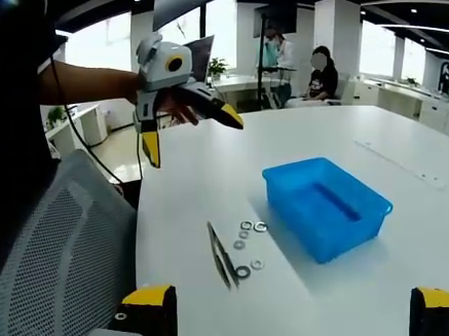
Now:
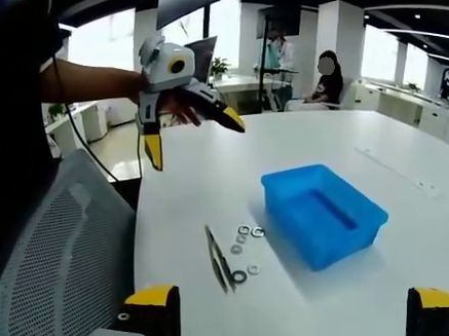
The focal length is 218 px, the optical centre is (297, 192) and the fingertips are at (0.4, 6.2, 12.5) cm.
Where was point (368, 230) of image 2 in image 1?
[372, 221]
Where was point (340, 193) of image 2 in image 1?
[343, 185]
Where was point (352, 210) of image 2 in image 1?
[356, 201]
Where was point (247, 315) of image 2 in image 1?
[250, 311]
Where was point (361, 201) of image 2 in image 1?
[364, 193]
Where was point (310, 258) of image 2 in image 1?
[315, 251]
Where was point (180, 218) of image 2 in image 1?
[180, 215]
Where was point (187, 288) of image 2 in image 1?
[187, 286]
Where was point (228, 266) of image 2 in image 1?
[230, 262]
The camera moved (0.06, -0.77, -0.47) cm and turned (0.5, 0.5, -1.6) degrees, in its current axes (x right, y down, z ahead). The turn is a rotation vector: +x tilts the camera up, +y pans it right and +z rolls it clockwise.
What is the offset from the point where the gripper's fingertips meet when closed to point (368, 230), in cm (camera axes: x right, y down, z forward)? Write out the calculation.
Match in image 1: (372, 221)
Lens distortion: small
Without the rotation = (372, 221) rotated by (-0.5, -0.5, 1.6) degrees = (369, 225)
Shift in y = 225 - 230 = -5 px, too small to triangulate
Depth ≈ 25.9 cm
Right of the camera ≈ 8.9 cm
Down from the camera ≈ 4.8 cm
Offset = (right, down, depth) - fingertips = (8.9, 4.8, 25.9) - (0.4, 6.2, 12.5) = (8.5, -1.4, 13.4) cm
Is that point where the fingertips would close? no
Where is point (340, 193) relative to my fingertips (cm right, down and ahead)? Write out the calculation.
Match in image 1: (343, 185)
Lens distortion: small
Without the rotation = (343, 185) rotated by (-0.5, -0.5, 1.6) degrees = (341, 188)
Shift in y = 188 - 193 = -5 px, too small to triangulate
Depth ≈ 35.3 cm
Right of the camera = (x - centre x) * depth / focal length = (340 - 297) * 35.3 / 218 = 7.0 cm
Down from the camera = (y - centre y) * depth / focal length = (193 - 192) * 35.3 / 218 = 0.2 cm
Offset = (right, down, depth) - fingertips = (7.0, 0.2, 35.3) - (0.4, 6.2, 12.5) = (6.6, -6.0, 22.8) cm
Is that point where the fingertips would close? no
